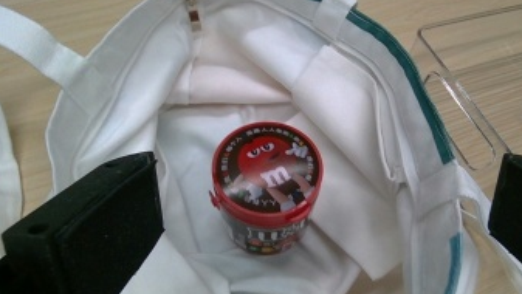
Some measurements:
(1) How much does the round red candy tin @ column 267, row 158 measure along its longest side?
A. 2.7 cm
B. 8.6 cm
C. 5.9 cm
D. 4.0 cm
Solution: B
